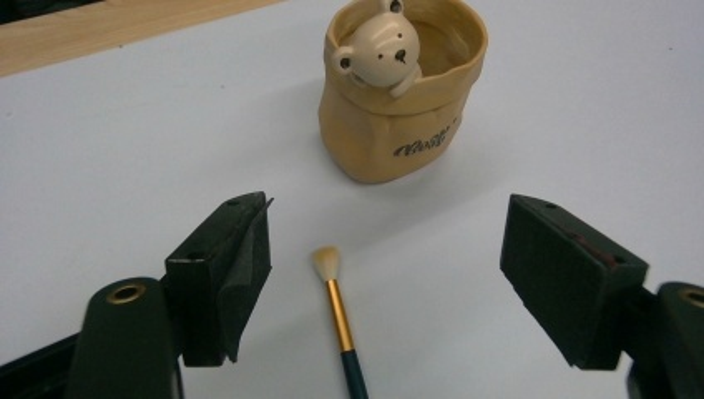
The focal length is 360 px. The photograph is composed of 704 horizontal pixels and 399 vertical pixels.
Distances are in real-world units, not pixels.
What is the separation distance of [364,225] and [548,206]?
12.5 centimetres

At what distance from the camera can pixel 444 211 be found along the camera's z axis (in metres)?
0.213

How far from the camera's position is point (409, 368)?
0.563ft

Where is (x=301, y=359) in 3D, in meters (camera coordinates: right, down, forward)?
(-0.024, 0.076, 0.172)

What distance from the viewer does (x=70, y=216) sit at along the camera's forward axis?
7.96 inches

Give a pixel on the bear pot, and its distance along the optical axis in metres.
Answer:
(399,92), 0.154 metres

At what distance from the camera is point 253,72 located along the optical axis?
26.5 cm

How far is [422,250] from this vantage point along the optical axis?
20.1 cm

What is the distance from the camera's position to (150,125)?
238mm

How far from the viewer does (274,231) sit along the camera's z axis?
0.667 ft

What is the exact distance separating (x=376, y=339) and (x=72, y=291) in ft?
0.512

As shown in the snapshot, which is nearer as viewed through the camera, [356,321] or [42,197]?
[356,321]

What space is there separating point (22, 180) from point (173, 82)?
0.109 metres

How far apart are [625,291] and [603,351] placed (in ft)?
0.044

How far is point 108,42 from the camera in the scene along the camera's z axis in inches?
11.88

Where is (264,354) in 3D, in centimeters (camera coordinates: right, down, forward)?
(-4.2, 7.4, 17.2)

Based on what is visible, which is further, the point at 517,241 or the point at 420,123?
the point at 420,123
